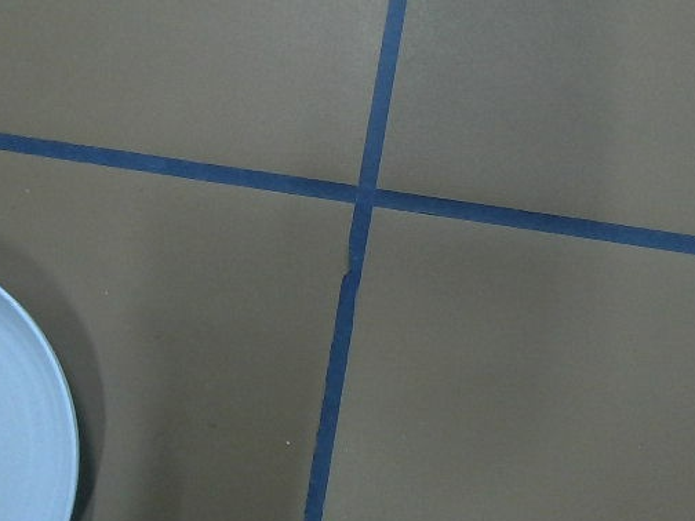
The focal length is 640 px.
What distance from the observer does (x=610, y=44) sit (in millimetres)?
357

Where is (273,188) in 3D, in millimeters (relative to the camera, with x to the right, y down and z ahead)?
(-42, -41, 362)

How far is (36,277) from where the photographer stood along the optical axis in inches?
14.42

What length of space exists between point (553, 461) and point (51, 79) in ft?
1.175

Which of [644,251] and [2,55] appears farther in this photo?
[2,55]

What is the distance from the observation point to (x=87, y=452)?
0.360m

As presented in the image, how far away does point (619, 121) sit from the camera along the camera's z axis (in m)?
0.355

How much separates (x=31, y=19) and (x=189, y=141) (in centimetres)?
12.2

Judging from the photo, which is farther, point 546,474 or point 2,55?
point 2,55

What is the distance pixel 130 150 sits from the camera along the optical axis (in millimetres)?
367

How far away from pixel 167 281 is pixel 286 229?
7.4cm

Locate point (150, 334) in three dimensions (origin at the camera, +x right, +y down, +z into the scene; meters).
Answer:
(-0.111, 0.042, 0.361)

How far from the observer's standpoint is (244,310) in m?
0.359

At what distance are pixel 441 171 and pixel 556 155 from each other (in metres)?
0.064

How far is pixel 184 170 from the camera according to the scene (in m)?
0.365

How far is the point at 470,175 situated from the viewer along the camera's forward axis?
1.172ft

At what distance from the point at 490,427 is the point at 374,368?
0.231 feet

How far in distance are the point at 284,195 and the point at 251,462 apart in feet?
0.494

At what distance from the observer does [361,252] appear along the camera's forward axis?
0.358 m

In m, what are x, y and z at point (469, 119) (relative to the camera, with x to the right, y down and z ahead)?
(0.069, -0.080, 0.359)
